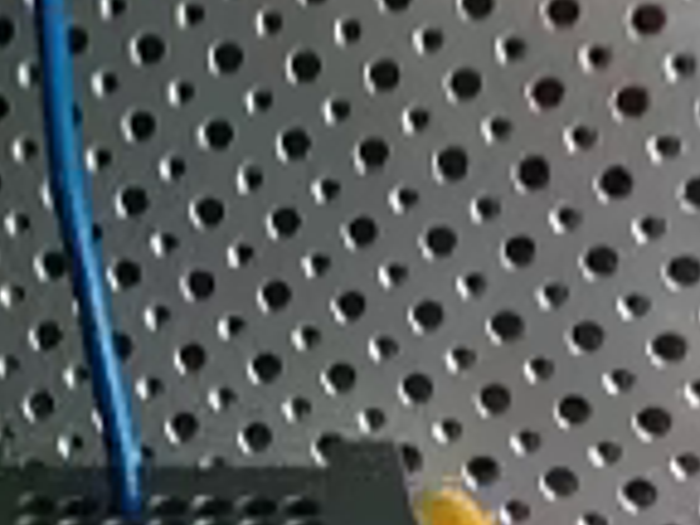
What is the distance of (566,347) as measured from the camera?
1.272ft

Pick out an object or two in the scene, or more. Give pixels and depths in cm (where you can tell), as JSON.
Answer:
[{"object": "blue cable", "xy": [65, 148]}, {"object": "perforated counter", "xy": [687, 192], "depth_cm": 38.2}]

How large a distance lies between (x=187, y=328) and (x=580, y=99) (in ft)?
0.38

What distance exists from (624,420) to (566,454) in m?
0.02

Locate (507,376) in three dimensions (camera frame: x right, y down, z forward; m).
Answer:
(0.041, 0.030, 0.389)

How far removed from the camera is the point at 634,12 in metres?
0.37

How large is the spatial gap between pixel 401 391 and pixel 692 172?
90 millimetres

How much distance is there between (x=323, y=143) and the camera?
379mm

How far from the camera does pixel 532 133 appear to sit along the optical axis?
0.38m

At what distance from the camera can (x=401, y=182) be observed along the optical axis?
1.250 ft

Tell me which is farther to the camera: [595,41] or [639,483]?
[639,483]

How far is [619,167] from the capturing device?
379 mm

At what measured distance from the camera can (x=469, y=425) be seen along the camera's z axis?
392 mm

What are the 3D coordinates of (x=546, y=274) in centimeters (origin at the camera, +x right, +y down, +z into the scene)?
(5.0, 0.3, 38.4)

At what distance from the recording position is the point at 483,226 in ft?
1.25

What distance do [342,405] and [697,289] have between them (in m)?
0.09
